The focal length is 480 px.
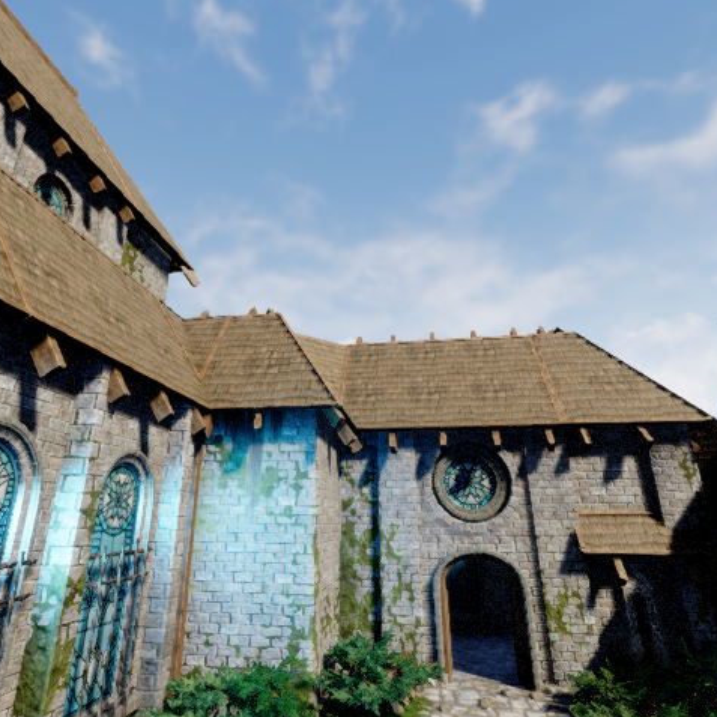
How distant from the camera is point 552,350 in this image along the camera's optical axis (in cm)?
1503

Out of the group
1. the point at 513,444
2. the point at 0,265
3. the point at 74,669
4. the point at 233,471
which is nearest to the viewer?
the point at 0,265

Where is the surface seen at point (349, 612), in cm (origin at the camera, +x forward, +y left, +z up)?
(1250, 27, -640)

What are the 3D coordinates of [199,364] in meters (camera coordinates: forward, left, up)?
(12.23, 4.16, -0.14)

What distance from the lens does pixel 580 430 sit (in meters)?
12.7

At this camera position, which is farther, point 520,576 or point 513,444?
point 513,444

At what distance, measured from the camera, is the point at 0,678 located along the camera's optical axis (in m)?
5.73

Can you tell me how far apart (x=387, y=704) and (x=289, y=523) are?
164 inches

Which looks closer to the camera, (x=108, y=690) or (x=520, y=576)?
(x=108, y=690)

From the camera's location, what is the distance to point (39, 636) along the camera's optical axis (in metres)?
6.25

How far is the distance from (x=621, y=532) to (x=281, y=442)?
27.5 ft

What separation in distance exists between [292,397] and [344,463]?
359 cm

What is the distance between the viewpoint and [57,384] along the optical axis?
691 cm

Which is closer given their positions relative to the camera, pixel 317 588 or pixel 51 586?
pixel 51 586

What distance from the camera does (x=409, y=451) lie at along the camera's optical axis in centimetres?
1334

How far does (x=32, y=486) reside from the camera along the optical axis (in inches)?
251

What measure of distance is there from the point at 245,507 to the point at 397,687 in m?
4.50

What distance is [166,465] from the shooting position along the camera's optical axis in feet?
32.4

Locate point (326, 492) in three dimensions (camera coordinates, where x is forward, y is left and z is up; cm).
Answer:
(1170, 80, -319)

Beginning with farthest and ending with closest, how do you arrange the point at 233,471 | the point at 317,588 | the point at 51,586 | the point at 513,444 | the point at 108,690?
the point at 513,444 > the point at 233,471 > the point at 317,588 > the point at 108,690 > the point at 51,586

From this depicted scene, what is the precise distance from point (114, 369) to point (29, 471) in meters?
1.89

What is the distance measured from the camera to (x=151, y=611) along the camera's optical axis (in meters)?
9.03

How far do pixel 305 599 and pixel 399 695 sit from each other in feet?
7.86
